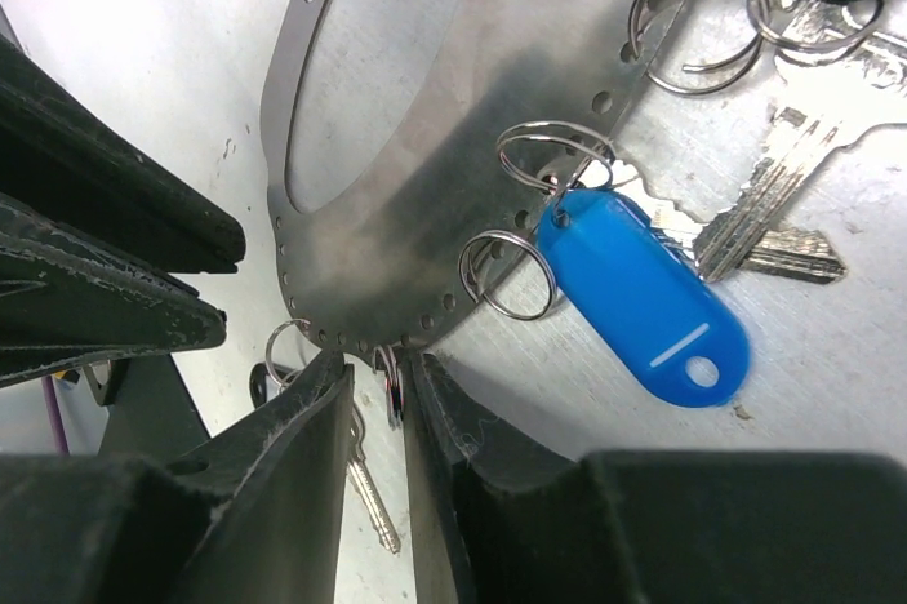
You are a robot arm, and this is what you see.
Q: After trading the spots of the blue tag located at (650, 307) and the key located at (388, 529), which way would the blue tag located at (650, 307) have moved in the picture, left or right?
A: Left.
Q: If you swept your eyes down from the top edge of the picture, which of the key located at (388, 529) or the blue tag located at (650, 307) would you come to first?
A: The blue tag.
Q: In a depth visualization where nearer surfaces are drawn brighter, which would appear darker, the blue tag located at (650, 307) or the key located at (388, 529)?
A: The key.
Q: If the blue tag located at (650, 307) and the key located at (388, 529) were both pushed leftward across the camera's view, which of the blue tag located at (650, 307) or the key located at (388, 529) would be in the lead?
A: The key.
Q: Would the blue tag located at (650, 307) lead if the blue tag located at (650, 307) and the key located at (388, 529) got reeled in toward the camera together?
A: Yes.
